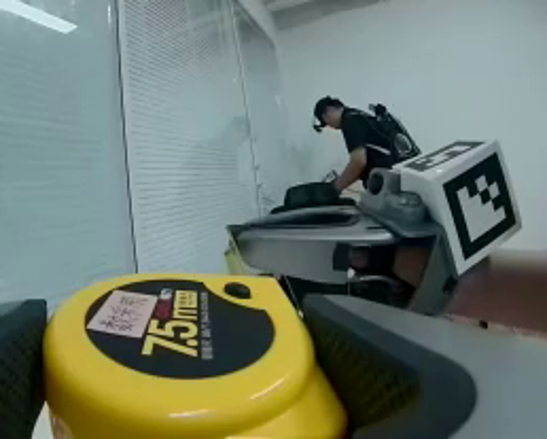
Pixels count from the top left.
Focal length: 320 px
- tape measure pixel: (185,393)
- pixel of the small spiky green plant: not in view
